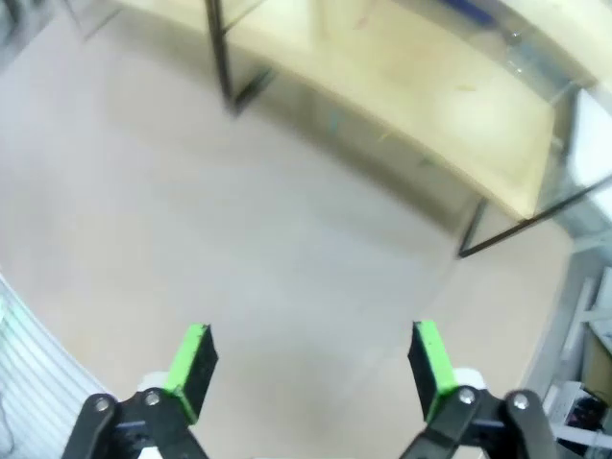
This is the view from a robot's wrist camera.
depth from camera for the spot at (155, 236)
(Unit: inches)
18.0
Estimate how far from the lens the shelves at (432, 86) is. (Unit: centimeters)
35.9
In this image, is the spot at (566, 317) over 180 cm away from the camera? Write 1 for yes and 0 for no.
0
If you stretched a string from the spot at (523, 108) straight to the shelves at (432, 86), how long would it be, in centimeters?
13.4
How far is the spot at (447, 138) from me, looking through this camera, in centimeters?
34.2
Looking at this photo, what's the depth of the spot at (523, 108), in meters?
0.368
